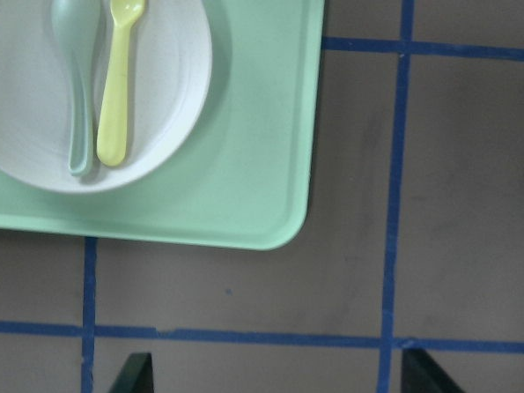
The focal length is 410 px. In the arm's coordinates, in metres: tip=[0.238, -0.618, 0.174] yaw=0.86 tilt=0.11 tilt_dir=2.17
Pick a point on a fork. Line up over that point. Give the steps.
Fork: at (117, 88)
Where the gripper would land: (255, 284)
Error right in the image ≈ -0.101 m
Error up in the image ≈ 0.154 m
Image right, in the arm's axes = (cos(yaw), sin(yaw)) = (cos(0.86), sin(0.86)) = (0.652, 0.758)
Image up, in the arm's axes = (-sin(yaw), cos(yaw)) = (-0.758, 0.652)
Move = error right × image right + error up × image up = -0.101 × (0.652, 0.758) + 0.154 × (-0.758, 0.652) = (-0.183, 0.024) m
Goal = tip + move = (0.238, -0.618) + (-0.183, 0.024) = (0.055, -0.594) m
Length of the move = √((-0.183)² + 0.024²) = 0.185 m
Already lined up (within 0.02 m)? 0.185 ≥ 0.02, so no
